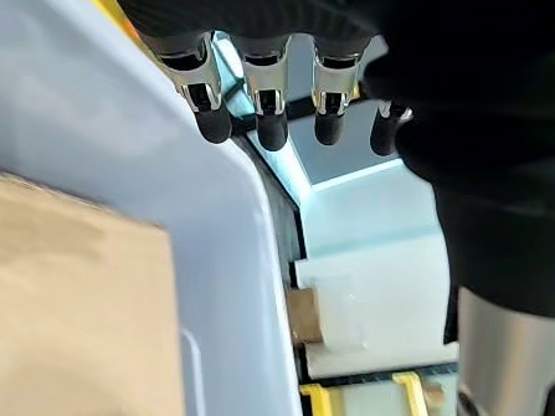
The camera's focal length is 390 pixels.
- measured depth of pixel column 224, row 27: 9.3 centimetres.
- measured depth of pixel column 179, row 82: 14.9 centimetres.
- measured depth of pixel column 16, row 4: 18.2 centimetres.
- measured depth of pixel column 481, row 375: 7.1 centimetres.
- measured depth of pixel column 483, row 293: 6.5 centimetres.
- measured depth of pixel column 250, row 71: 15.7 centimetres.
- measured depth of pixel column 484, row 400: 7.2 centimetres.
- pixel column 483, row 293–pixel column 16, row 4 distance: 21.7 centimetres.
